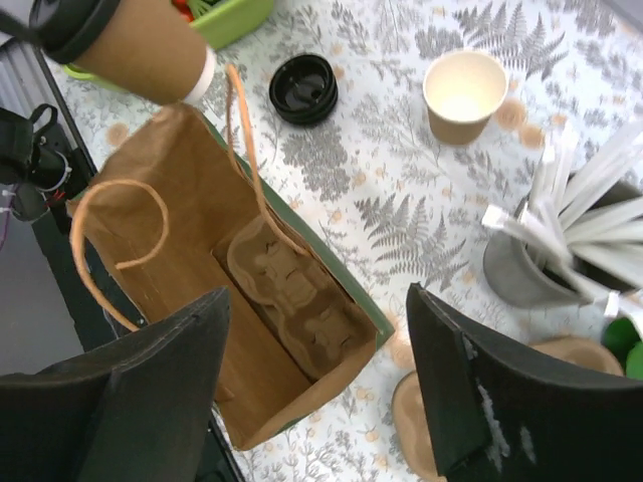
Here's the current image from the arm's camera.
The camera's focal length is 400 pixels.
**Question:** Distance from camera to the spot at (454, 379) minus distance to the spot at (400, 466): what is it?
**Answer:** -34.0 cm

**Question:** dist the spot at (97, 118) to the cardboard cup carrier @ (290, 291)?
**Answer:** 45.3 cm

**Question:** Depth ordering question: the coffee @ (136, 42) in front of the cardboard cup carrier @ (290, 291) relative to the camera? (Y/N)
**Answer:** Y

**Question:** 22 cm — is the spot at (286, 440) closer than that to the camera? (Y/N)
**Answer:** N

